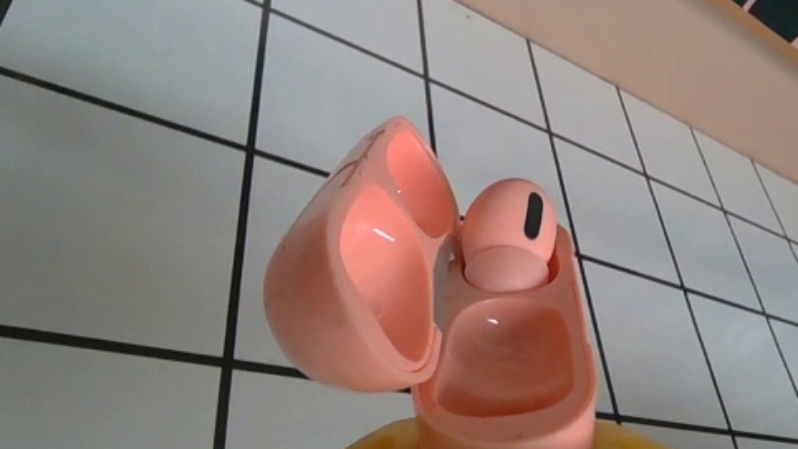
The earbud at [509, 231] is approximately 1.5cm in width.
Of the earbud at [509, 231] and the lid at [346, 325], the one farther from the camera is the earbud.
